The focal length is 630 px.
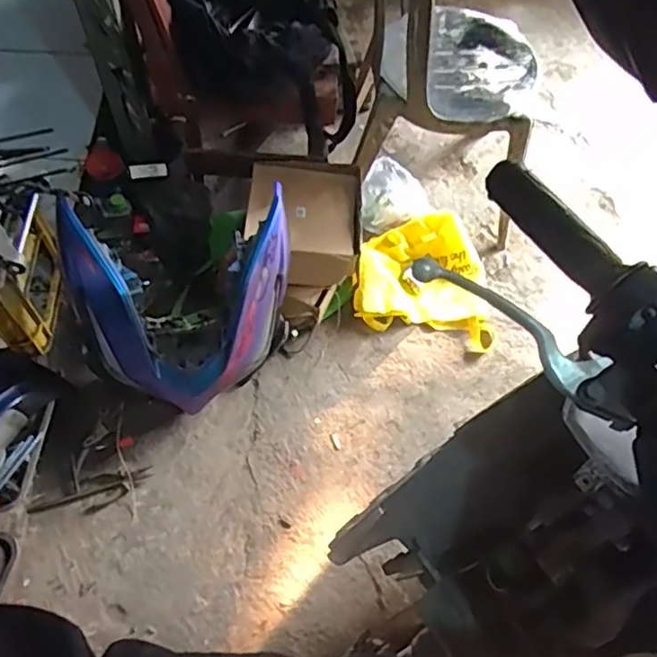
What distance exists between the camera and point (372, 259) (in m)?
1.577

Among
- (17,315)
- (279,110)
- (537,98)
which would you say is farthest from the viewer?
(537,98)

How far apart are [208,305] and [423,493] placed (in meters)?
0.971

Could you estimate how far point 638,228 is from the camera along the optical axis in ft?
5.818

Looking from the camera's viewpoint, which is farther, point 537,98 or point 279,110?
point 537,98

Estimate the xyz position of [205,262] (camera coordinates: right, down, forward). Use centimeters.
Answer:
(-30.3, -16.1, 154.6)

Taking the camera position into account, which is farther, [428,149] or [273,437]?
[428,149]

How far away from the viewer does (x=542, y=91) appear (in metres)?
2.029

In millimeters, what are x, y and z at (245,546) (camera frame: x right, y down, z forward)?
(-170, 449, 1291)

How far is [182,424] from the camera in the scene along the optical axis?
1384 millimetres

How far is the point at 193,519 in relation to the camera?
1.295m

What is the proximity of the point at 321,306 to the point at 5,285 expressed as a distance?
67.6cm

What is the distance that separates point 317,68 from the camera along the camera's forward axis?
1403mm

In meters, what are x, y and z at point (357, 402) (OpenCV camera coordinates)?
(0.068, 0.173, 1.479)

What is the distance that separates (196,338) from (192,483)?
311mm

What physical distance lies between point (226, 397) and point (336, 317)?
0.336 metres

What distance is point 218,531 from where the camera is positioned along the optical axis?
129.2 cm

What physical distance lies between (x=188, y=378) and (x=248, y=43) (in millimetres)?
682

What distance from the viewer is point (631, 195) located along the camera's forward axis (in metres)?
1.817

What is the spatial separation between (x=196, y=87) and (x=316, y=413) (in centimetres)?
76.3

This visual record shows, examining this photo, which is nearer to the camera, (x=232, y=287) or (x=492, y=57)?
(x=232, y=287)

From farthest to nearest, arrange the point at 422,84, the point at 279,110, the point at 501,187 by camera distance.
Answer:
1. the point at 279,110
2. the point at 422,84
3. the point at 501,187

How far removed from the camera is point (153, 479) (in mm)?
1325
